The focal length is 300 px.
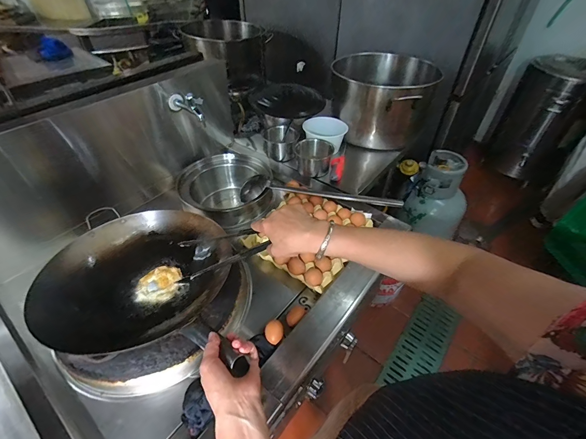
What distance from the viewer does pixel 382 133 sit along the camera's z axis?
116.0 centimetres

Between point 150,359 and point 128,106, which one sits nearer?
point 150,359

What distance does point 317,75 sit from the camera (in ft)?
5.516

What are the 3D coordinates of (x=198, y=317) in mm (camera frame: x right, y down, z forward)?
(-166, 171, 528)

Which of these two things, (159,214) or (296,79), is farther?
(296,79)

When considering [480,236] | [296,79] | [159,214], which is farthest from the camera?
[480,236]

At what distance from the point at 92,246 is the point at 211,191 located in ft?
1.342

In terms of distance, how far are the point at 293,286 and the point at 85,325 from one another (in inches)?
17.86

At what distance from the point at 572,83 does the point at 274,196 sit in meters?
1.675

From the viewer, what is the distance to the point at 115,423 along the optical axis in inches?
22.36

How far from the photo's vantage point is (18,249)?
35.75 inches

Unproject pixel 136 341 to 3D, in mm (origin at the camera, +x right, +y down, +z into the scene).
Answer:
(-320, 249, 615)

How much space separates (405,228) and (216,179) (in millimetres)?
626

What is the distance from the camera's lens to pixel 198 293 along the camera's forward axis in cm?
69.5

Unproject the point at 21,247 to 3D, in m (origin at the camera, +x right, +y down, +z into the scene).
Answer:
(-0.828, 0.086, 0.917)

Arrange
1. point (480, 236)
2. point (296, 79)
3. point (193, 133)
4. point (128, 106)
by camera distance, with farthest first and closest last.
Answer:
point (480, 236) > point (296, 79) > point (193, 133) > point (128, 106)

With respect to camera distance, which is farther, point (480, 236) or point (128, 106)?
point (480, 236)

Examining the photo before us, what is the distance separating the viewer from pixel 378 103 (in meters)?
1.067

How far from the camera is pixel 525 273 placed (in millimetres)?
318

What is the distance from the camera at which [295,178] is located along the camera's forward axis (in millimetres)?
1059

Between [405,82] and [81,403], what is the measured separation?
1.409 meters

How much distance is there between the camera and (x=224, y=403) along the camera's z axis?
1.133 ft

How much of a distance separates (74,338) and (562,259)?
182.9 centimetres
